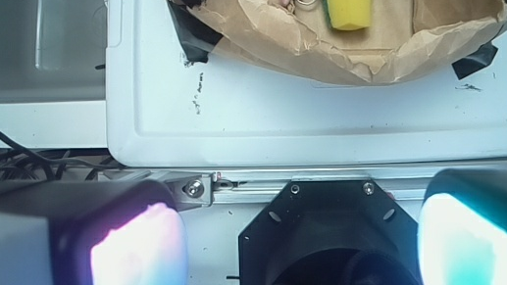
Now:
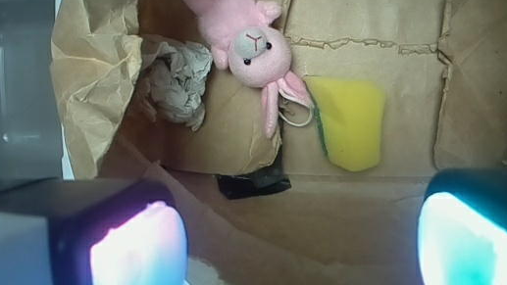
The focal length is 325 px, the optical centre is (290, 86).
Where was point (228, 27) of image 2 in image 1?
out of view
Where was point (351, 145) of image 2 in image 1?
[349, 5]
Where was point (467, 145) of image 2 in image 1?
[438, 20]
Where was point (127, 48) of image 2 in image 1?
out of view
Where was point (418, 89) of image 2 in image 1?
out of view
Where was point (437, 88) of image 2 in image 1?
out of view
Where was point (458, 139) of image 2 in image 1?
[431, 15]
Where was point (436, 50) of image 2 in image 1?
out of view
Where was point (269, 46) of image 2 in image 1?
out of view
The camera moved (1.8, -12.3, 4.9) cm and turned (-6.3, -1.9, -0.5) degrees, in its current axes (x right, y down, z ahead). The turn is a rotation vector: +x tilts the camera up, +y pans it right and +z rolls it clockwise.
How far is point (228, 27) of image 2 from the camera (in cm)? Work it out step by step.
Same point in image 1: out of view, so can't triangulate
Estimated depth ≈ 19.2 cm
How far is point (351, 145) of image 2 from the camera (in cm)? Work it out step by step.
Same point in image 1: (349, 5)
Lens distortion: small
Without the rotation = (349, 5) rotated by (6.3, 1.9, 0.5) degrees = (363, -34)
Parallax in y = -34 − 145 = -179 px
Pixels from centre = -34 − 86 = -120 px
Depth = (focal length × move down − pixels from centre × move ahead) ÷ parallax = (325 × (-12.3) − (-120) × 4.9) ÷ (-179) = (-3997.5 − (-588)) ÷ (-179) = -3409.5 ÷ (-179) = 19.0 cm
